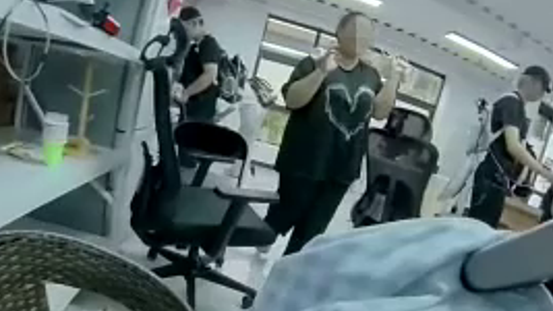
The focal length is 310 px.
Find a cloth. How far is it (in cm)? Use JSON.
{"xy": [326, 142], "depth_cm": 153.8}
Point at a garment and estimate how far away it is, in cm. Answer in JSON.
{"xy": [319, 202], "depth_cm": 165.2}
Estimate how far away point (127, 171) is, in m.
1.376
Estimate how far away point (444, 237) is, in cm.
18.5
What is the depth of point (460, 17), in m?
3.208
